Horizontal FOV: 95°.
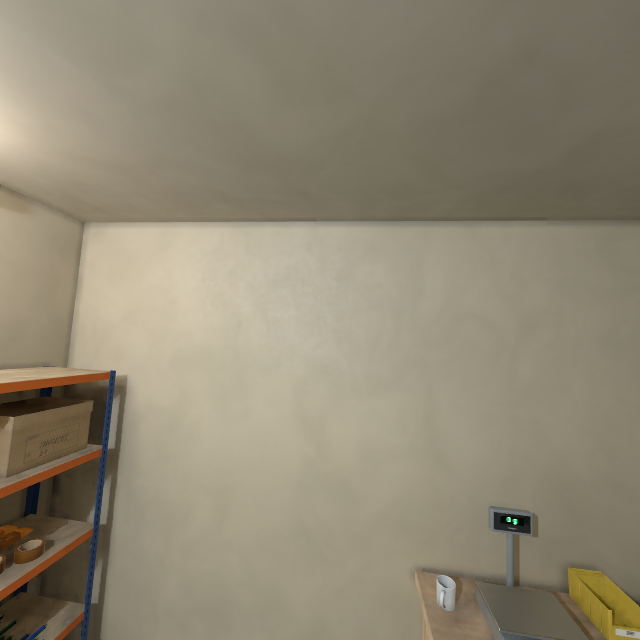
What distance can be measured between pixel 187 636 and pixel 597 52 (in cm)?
295.9

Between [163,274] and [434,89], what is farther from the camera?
[163,274]

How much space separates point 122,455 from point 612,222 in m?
3.075

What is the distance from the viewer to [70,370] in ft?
5.406

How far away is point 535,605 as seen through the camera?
47.90 inches

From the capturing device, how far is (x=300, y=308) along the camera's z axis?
173.1cm

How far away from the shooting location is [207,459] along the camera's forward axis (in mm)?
1724

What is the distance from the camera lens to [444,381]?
1.590 m

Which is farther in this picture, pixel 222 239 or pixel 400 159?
pixel 222 239

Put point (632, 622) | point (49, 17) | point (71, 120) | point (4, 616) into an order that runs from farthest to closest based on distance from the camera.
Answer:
point (4, 616), point (632, 622), point (71, 120), point (49, 17)

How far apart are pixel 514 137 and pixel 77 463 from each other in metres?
2.393

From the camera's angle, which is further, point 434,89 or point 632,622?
point 632,622

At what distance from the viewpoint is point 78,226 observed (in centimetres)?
193.6

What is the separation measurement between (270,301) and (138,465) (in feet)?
4.185

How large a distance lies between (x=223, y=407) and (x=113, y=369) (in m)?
0.770

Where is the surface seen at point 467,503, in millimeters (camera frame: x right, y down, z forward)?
(766, 952, 1523)

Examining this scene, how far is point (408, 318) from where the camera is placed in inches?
64.75

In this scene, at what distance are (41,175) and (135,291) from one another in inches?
28.12

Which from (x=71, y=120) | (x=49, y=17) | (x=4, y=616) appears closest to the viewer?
(x=49, y=17)

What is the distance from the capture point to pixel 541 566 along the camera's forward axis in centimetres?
145.5

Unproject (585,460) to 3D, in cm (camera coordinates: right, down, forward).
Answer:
(133.0, 70.4, 147.0)

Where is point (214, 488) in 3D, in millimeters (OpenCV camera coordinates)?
(-612, 978, 1703)

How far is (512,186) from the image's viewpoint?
128.9 cm
